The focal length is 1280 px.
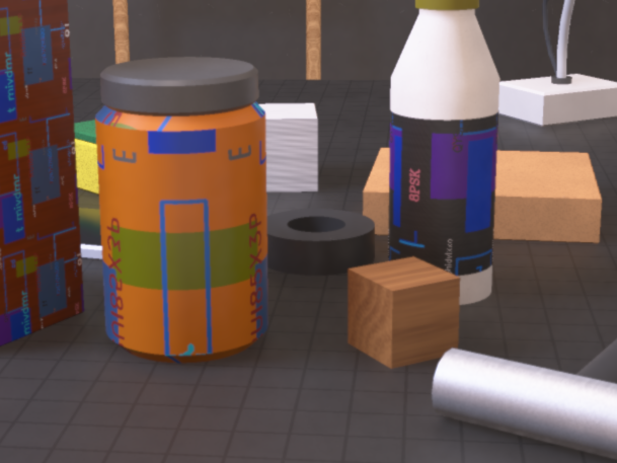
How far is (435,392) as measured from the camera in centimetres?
49.1

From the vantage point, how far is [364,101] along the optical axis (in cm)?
115.0

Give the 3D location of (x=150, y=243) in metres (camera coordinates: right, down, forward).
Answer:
(-0.066, 0.005, 0.537)

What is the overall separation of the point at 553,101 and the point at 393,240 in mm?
443

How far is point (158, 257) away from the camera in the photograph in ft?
1.764

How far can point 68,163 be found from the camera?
59.3cm

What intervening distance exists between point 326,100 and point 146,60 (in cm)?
59.1

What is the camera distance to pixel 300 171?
0.836 meters

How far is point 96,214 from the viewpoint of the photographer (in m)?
0.760

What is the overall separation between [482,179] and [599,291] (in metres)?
0.089

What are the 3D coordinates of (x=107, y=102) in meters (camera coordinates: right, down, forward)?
(-0.084, -0.054, 0.537)

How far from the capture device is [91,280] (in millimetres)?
667

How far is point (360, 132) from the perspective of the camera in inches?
40.30

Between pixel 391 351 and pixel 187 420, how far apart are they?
99 mm
